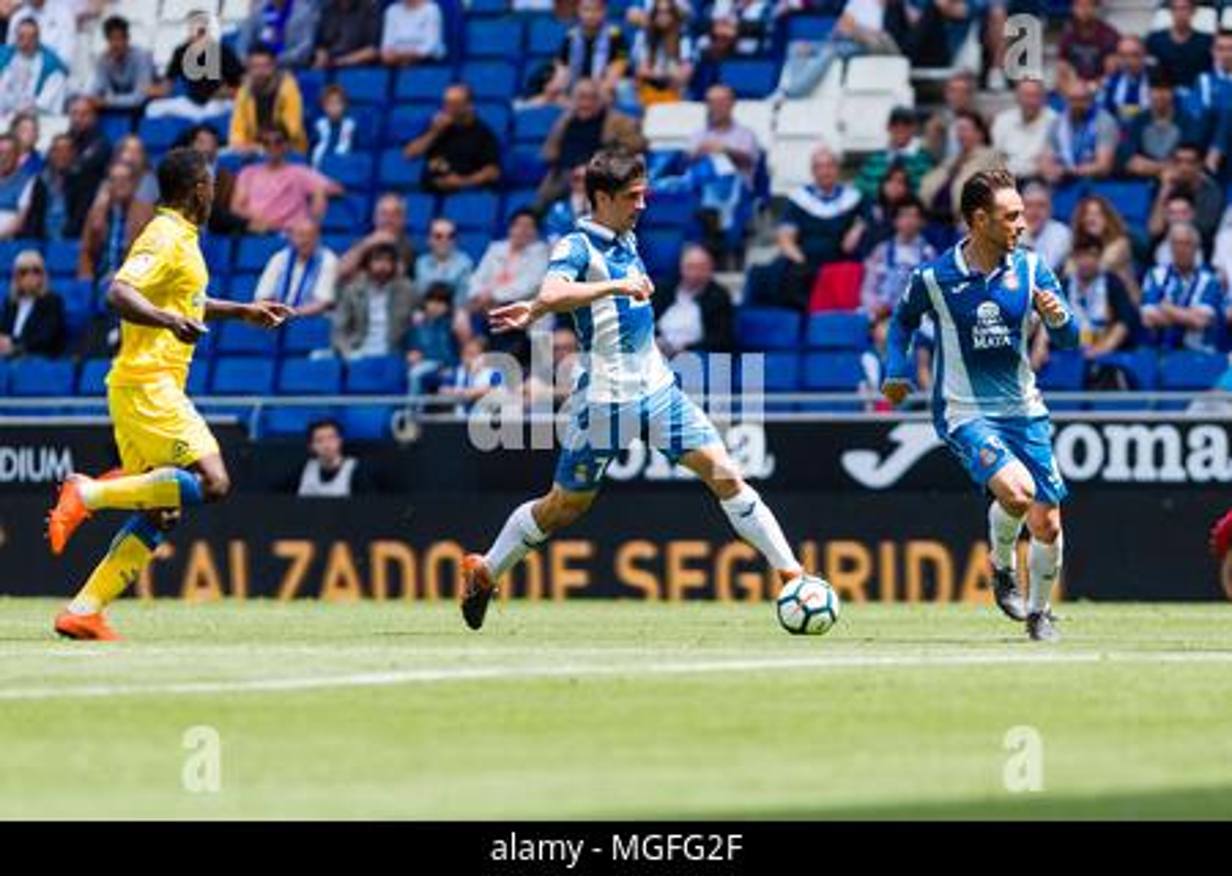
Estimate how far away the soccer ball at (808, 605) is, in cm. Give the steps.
Edges: (775, 604), (840, 604)
True size ≈ 30.5 cm
Size in the image = 840 − 775 = 65 px
Focal length ≈ 3200 px
Distance from the camera = focal length × true size / size in the image = 3200 × 30.5 / 65 = 1501.5 cm
